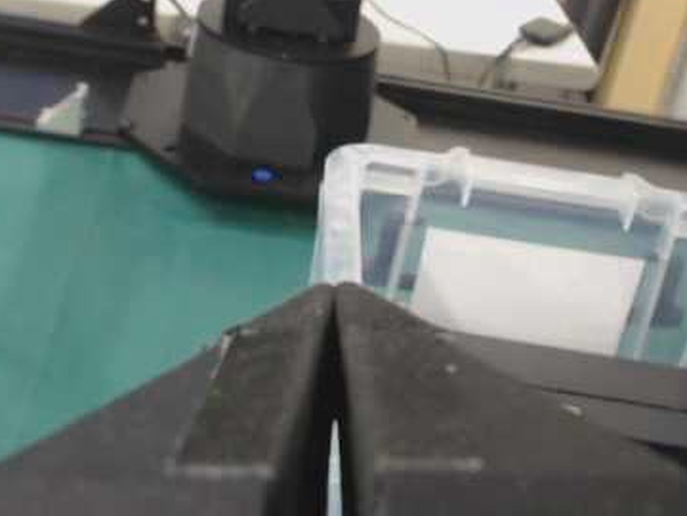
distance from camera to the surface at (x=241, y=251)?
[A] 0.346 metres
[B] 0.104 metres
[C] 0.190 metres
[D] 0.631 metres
[D] 0.631 metres

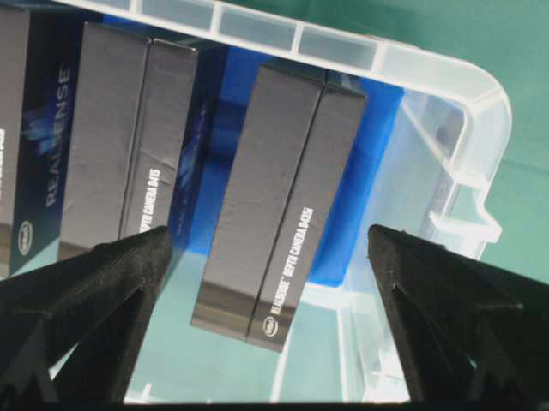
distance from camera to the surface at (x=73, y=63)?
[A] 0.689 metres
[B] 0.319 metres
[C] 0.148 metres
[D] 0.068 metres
[B] 0.319 metres

